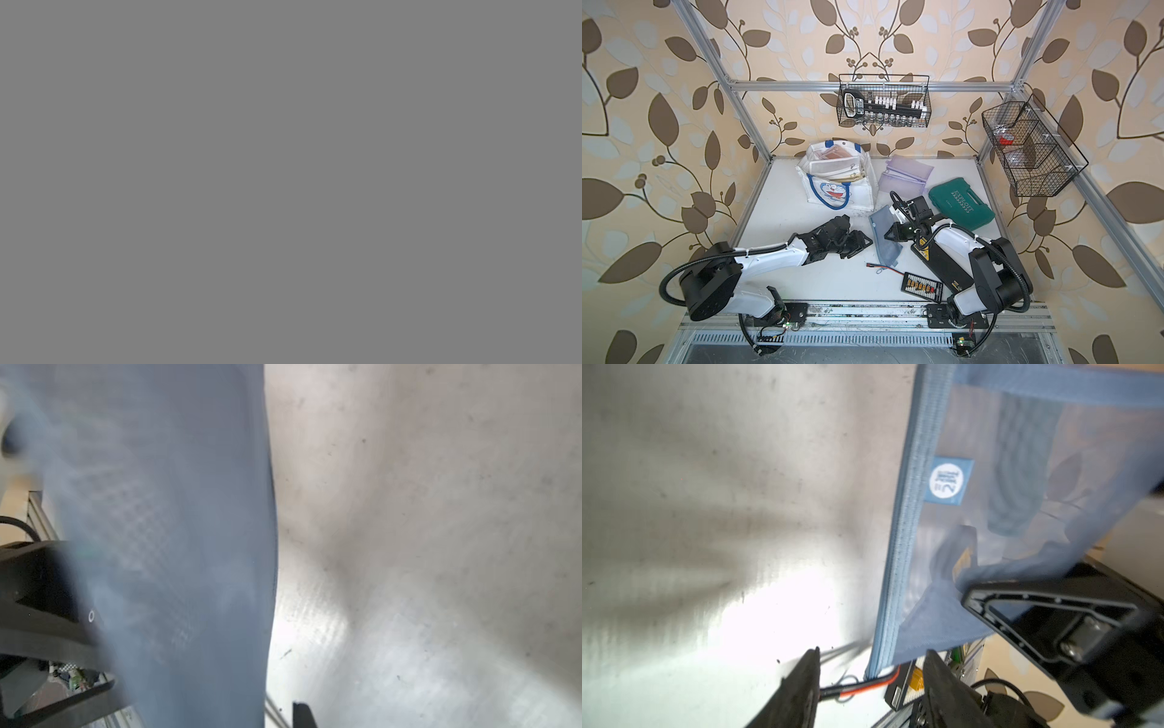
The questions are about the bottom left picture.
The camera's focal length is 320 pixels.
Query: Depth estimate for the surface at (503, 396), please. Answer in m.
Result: 0.12
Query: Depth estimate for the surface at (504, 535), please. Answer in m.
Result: 0.13
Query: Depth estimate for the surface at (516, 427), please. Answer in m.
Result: 0.12
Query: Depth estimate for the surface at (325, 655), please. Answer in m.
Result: 0.18
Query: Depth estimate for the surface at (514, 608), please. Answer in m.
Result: 0.13
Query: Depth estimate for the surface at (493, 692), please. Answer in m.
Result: 0.13
